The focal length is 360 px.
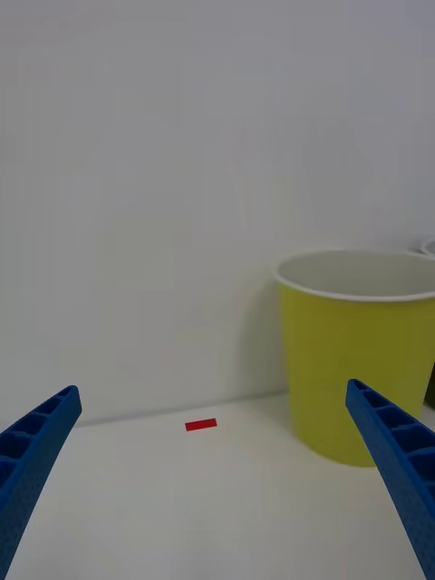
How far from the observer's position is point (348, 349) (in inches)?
14.36

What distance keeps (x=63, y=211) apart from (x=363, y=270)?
41.2 cm

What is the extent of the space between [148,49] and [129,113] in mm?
72

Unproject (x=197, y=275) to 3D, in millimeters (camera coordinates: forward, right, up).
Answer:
(493, -27, 23)

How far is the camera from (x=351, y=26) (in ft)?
1.406

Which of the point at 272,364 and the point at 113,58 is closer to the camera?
the point at 113,58

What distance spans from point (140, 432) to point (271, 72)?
1.676 feet

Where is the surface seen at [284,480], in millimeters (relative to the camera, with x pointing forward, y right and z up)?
(421, 81, -225)

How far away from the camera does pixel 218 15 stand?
0.400 m

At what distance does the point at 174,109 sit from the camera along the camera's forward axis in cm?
42.3

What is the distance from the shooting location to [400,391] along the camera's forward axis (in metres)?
0.383

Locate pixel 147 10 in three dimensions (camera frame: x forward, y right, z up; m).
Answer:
(0.386, -0.076, 0.309)

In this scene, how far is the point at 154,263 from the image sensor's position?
0.477m

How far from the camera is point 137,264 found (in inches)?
18.63

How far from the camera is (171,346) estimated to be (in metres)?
0.521

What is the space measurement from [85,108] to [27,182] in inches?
4.36

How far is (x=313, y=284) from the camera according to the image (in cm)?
51.3

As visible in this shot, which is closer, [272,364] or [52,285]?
[52,285]

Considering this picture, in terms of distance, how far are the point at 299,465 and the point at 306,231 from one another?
308mm

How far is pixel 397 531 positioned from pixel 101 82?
22.53 inches
